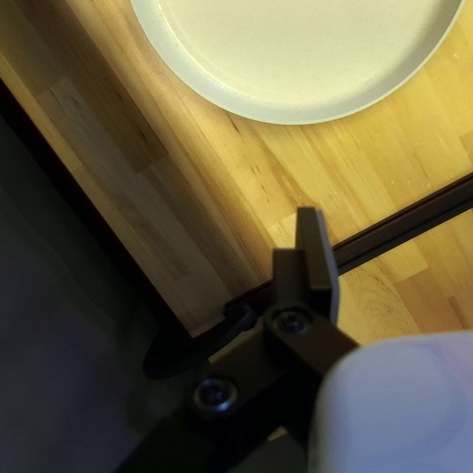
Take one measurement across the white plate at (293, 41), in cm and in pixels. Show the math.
Physical span ≈ 21.3 cm
Edge pixels: (152, 44), (438, 44)
Span in the image = 438 - 152 = 286 px
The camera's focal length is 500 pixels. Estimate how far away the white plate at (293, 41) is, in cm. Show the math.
Depth = focal length * physical span / span in the image = 500 * 21.3 / 286 = 37.2 cm
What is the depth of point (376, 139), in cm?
40.7
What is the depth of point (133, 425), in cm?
45.9
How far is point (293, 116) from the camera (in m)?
0.394
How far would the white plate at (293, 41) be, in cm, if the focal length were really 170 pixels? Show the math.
Depth = focal length * physical span / span in the image = 170 * 21.3 / 286 = 12.7 cm
